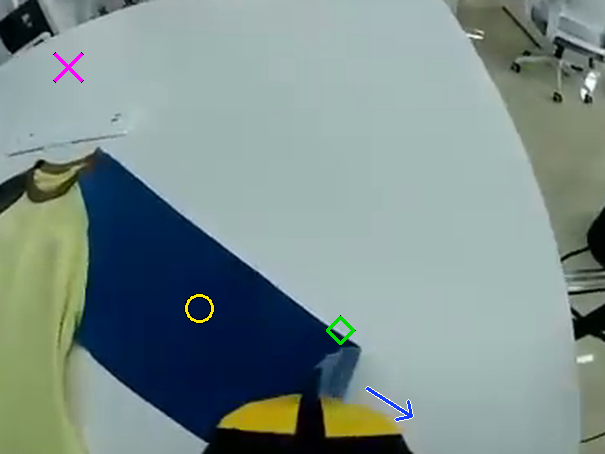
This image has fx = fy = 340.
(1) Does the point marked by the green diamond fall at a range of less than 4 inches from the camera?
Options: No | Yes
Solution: No
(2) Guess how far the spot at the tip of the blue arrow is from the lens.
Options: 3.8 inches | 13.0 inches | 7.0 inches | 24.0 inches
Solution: 7.0 inches
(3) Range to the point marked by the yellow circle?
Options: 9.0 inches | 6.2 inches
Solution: 9.0 inches
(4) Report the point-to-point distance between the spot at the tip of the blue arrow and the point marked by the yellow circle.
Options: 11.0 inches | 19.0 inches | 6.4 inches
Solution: 6.4 inches
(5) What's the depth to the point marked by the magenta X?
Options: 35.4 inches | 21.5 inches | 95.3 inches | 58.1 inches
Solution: 21.5 inches
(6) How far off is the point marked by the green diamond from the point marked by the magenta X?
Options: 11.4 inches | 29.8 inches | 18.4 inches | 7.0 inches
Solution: 29.8 inches
